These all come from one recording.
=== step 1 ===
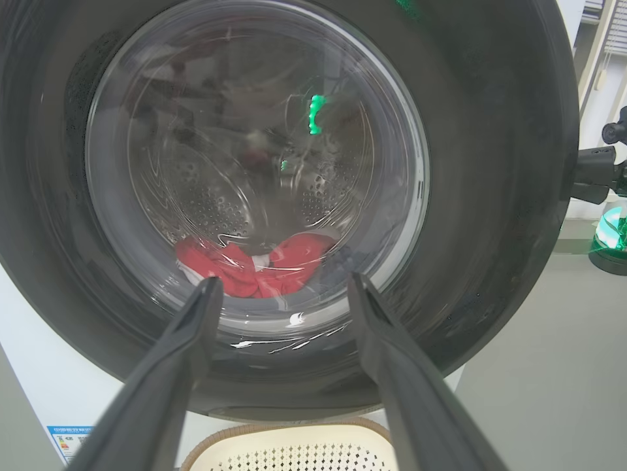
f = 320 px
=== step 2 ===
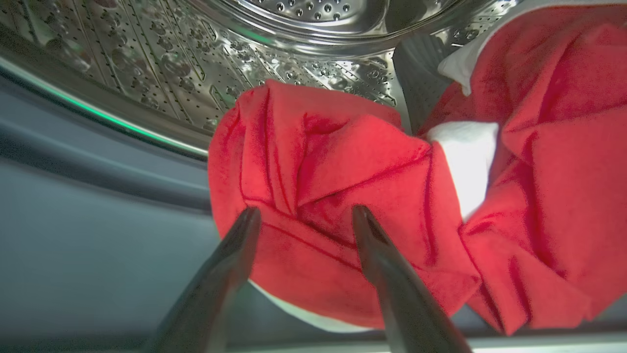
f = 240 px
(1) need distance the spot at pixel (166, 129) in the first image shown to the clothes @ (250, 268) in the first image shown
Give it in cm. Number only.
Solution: 17.8
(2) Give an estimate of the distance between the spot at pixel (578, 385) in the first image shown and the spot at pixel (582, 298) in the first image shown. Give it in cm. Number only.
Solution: 45.9
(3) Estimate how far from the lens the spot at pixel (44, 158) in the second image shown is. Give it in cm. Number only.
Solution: 9.2
